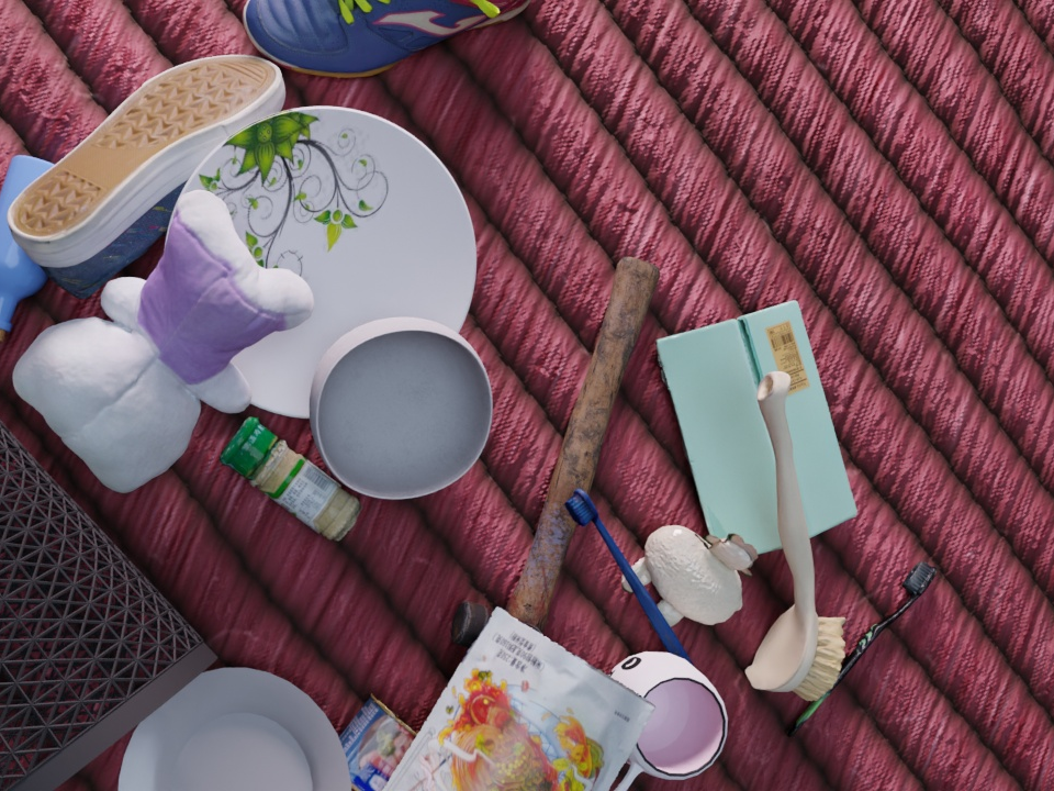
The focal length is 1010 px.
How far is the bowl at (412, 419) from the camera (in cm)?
73.9
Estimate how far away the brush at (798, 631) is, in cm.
75.4
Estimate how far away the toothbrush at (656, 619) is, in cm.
77.1
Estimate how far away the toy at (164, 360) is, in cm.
69.0
